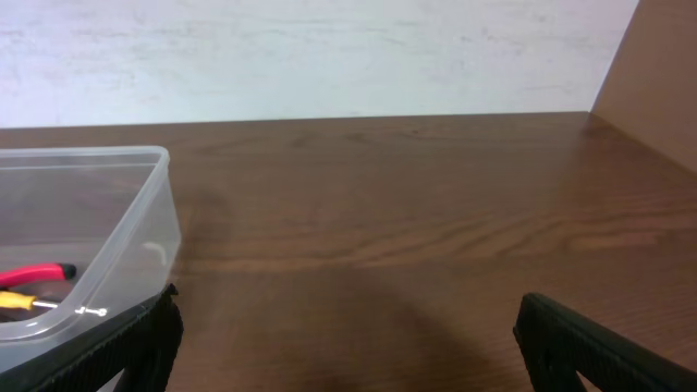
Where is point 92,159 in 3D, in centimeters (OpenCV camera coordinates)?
(-21.8, -3.0, 30.1)

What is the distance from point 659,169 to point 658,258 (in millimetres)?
219

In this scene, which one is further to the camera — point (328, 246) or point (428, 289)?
point (328, 246)

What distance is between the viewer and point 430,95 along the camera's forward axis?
2.003 feet

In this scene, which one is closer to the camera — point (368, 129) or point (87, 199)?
point (87, 199)

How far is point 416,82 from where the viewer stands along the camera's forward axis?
594 mm

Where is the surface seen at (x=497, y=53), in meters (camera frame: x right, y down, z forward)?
(0.252, -0.233, 0.582)

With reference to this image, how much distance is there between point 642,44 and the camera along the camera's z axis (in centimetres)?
55.7

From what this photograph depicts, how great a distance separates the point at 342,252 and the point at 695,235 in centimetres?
37.9

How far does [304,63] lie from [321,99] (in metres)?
0.065

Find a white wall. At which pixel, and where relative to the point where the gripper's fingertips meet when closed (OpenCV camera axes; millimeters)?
(326, 54), offset (-29, -252, 455)

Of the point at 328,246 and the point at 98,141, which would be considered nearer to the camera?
the point at 328,246

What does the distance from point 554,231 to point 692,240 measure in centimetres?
14.1

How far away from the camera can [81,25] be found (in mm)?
487

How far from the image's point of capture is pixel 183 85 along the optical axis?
0.552 meters

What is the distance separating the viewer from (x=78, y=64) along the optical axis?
51.6 cm

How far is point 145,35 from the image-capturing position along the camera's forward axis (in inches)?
19.84

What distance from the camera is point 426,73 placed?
0.588 metres

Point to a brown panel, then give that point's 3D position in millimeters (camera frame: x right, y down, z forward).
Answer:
[664, 65], at (478, -192, 523)
